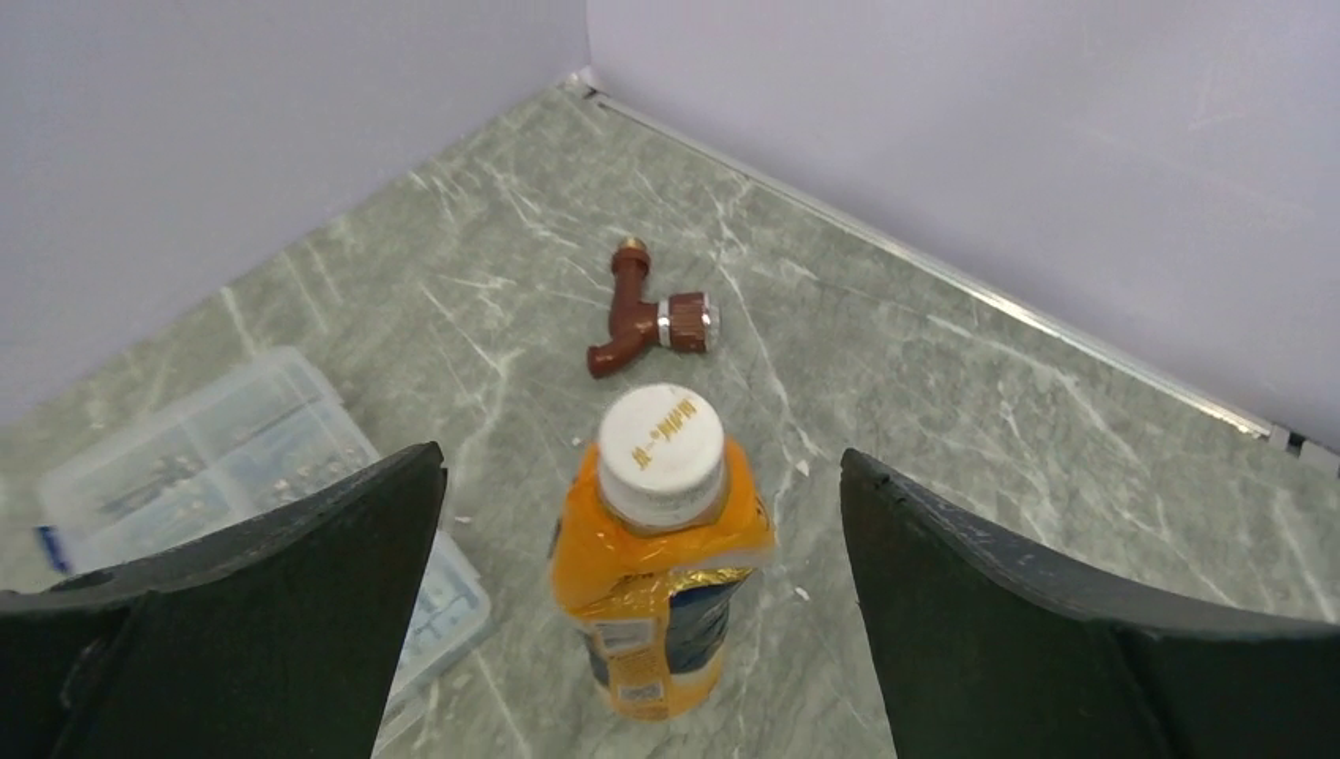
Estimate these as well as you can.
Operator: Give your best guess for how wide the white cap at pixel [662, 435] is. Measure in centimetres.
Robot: 2.8
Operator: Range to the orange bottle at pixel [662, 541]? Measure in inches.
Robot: 6.7
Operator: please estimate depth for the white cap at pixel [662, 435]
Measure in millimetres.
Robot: 159
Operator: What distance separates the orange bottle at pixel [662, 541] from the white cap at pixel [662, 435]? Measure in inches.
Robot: 1.2
